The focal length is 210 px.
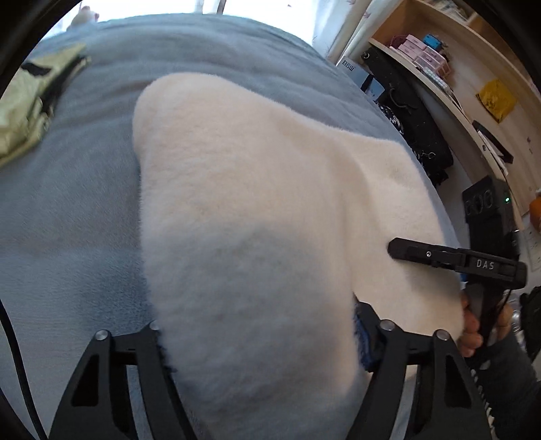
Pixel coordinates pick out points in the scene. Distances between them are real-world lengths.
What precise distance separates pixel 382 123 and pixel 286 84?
346mm

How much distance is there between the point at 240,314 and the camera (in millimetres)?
70

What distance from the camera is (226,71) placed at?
0.951 ft

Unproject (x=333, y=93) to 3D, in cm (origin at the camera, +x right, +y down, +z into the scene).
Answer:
(16.7, -35.6, 44.3)

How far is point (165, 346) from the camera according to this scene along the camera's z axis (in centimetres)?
6.7

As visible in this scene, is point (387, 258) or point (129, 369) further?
point (387, 258)

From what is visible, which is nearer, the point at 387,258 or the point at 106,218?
the point at 106,218

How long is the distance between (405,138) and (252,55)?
800 millimetres

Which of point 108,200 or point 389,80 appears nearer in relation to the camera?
point 108,200

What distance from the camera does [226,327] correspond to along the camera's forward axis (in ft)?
0.225

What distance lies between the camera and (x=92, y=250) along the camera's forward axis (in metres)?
0.112

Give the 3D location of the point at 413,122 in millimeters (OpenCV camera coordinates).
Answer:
(665, -501, 699)

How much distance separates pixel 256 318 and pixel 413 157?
0.650m

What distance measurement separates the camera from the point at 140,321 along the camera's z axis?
109 millimetres

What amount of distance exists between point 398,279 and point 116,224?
0.236 metres

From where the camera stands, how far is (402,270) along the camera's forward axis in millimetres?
159

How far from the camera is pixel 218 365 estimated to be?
0.205 ft
